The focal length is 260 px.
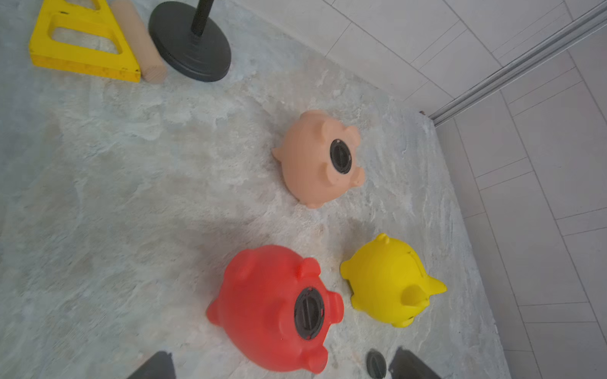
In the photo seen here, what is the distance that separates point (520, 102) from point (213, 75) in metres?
0.791

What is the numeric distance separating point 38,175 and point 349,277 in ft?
1.227

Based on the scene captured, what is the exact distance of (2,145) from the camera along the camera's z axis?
0.206 meters

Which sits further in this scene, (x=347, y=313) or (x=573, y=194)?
(x=573, y=194)

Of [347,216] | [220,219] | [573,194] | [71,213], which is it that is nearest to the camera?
[71,213]

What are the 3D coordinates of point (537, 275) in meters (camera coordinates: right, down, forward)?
(0.563, 0.197, 0.646)

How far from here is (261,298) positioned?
210 mm

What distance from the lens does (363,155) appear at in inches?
21.58

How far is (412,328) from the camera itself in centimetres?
44.6

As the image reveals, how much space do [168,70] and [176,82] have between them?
1.7 centimetres

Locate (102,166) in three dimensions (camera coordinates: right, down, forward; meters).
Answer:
(-0.204, -0.022, 0.247)

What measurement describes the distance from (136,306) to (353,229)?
333 mm

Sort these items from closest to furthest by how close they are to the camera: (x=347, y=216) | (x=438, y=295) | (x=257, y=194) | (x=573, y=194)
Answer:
1. (x=257, y=194)
2. (x=347, y=216)
3. (x=438, y=295)
4. (x=573, y=194)

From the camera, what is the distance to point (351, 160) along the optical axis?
1.166ft

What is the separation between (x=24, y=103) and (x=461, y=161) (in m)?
0.947

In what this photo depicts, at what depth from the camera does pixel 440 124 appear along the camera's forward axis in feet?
2.921

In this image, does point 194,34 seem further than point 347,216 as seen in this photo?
No

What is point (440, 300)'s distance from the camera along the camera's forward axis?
530 millimetres

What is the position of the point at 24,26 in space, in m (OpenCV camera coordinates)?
(-0.282, -0.154, 0.252)

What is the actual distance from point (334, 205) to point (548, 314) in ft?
1.972

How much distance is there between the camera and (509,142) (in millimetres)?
745

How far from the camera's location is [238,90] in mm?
398

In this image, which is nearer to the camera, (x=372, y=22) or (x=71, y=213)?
(x=71, y=213)
